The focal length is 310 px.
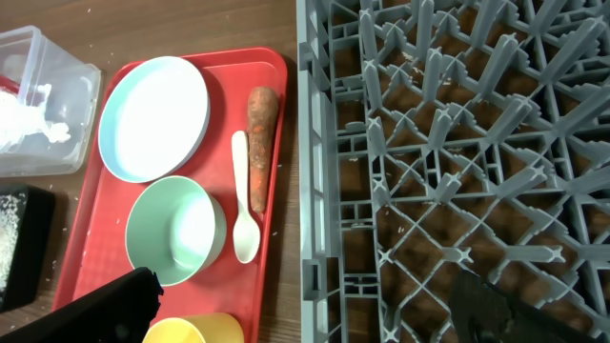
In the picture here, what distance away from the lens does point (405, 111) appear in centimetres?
32.7

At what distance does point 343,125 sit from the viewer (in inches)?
13.67

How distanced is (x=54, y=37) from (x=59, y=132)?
0.861 ft

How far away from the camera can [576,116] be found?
0.806 ft

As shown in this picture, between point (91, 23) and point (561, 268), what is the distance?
74.6 centimetres

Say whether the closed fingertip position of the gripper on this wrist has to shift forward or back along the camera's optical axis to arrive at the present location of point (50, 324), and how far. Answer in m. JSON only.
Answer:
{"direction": "back", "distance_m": 0.035}

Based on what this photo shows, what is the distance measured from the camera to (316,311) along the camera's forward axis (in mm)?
225

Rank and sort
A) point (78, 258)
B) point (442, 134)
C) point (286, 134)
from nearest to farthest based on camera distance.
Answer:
point (442, 134), point (286, 134), point (78, 258)

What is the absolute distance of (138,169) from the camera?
1.401 feet

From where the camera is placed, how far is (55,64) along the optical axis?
0.435m

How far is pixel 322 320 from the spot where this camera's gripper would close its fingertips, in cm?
15.8

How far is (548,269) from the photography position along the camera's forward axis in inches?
10.16

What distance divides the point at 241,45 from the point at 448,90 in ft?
0.903

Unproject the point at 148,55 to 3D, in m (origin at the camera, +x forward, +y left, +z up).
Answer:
(0.483, 0.242, 0.181)

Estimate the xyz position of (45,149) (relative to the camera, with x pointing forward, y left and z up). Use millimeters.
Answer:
(426, 358, 30)

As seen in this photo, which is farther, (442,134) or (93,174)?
(93,174)

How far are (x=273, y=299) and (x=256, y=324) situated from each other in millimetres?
29

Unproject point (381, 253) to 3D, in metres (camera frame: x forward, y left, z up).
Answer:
(0.296, -0.077, -0.080)

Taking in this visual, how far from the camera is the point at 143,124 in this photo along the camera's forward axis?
445 mm

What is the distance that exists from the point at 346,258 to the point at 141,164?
0.308 m

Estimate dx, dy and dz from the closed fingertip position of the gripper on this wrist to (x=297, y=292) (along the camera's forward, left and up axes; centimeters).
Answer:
(22.9, 0.4, -9.3)

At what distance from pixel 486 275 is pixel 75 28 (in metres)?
0.738

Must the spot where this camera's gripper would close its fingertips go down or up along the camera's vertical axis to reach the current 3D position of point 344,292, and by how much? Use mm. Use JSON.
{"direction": "down", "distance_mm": 85}

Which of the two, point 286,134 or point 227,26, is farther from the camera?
point 227,26

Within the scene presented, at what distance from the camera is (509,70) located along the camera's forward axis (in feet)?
1.000

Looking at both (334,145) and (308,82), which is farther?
(334,145)

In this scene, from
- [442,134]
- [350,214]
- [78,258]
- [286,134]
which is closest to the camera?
[442,134]
